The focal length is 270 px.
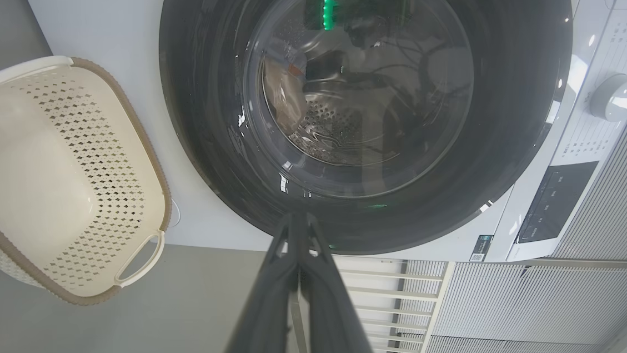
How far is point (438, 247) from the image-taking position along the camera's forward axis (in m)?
0.456

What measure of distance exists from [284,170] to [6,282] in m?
0.401

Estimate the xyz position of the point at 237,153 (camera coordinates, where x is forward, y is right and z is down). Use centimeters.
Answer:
(37.6, -10.5, -3.2)

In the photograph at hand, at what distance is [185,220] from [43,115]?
27.2 cm

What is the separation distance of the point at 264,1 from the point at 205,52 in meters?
0.089

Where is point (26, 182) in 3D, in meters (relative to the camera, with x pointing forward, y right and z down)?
(0.362, -0.414, 0.009)

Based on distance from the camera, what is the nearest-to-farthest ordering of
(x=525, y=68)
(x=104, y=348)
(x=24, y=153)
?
(x=525, y=68) → (x=24, y=153) → (x=104, y=348)

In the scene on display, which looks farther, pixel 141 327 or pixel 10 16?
pixel 141 327

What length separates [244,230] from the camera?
1.647ft

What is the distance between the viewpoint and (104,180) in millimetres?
447

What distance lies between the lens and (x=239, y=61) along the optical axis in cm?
33.6

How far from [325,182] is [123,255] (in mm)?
336

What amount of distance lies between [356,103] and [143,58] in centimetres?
29.9

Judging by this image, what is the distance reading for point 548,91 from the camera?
0.273 meters

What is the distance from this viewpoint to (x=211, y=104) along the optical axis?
1.121 feet

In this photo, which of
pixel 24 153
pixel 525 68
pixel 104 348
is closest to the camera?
pixel 525 68

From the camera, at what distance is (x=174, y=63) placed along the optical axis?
0.317 meters

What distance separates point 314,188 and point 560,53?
1.061 ft

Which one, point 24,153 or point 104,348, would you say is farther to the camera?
point 104,348

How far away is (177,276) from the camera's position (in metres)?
0.683

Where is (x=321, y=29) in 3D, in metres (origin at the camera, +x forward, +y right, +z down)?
(0.341, 0.010, -0.187)

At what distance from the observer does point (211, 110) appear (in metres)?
0.345
